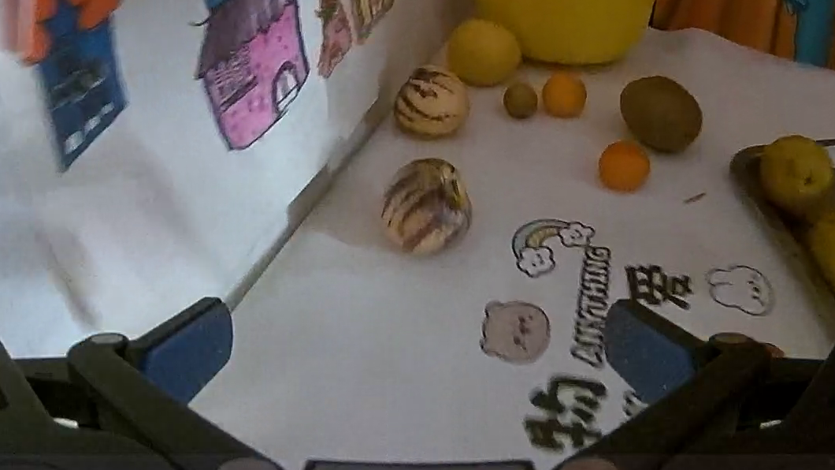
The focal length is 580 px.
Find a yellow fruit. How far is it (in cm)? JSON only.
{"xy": [482, 51], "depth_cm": 47.1}
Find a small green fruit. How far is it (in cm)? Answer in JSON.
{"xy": [520, 98], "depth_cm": 43.8}
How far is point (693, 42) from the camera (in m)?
0.584
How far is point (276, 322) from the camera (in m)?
0.267
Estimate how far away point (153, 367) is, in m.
0.095
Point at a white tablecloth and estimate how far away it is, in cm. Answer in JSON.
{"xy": [398, 326], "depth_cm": 26.9}
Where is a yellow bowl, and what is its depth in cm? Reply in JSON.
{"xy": [563, 2], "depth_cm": 45.8}
